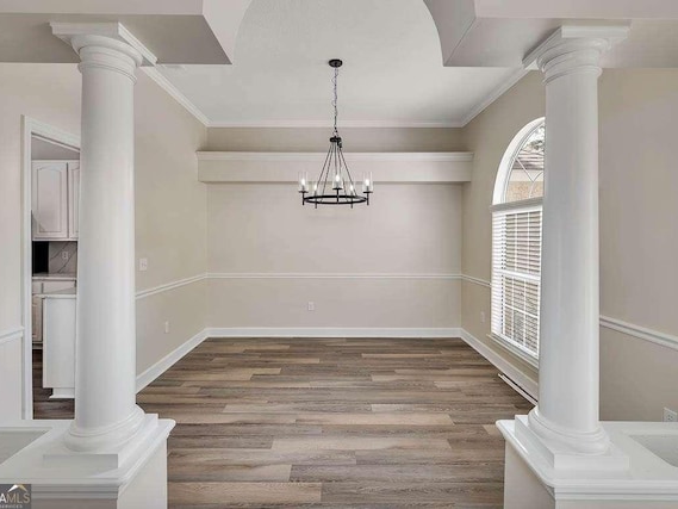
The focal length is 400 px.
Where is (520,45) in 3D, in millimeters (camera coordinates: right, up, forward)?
(731, 842, 1608)

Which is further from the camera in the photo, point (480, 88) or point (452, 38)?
point (480, 88)

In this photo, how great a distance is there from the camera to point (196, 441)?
2683mm

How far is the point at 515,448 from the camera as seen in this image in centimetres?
167

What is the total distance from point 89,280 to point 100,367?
333 mm

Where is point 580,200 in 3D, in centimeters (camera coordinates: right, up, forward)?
(92, 20, 151)

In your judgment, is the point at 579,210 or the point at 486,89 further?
the point at 486,89

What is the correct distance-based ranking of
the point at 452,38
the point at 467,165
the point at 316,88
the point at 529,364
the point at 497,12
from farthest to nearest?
the point at 467,165
the point at 316,88
the point at 529,364
the point at 452,38
the point at 497,12

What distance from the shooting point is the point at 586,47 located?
4.94ft

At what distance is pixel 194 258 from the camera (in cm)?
493

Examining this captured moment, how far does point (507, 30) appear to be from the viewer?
148 centimetres

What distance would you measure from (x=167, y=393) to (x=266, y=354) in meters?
1.34

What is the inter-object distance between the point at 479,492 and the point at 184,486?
1.63m

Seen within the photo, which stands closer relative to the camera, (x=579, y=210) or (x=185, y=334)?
(x=579, y=210)

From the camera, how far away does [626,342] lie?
2.39 m

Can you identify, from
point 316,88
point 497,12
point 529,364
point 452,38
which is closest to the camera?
point 497,12

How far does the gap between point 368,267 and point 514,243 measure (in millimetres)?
2017

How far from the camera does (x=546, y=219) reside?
1.61 metres

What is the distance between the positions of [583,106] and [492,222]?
2.96 m

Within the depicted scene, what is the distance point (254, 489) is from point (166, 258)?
2.59 meters

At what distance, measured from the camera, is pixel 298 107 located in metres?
4.73

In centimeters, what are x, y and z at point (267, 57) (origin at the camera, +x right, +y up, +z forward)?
(-62, 170, 344)

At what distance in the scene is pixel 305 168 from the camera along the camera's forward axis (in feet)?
16.8
